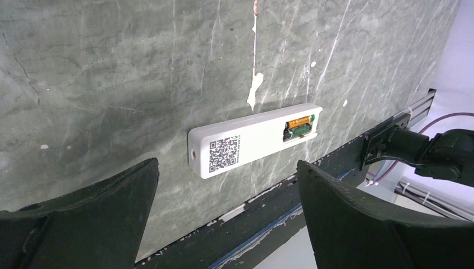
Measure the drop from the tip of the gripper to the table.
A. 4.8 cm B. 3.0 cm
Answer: A
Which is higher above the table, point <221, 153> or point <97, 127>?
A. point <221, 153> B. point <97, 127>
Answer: A
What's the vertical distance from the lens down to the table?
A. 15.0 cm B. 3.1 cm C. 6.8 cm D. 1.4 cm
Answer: A
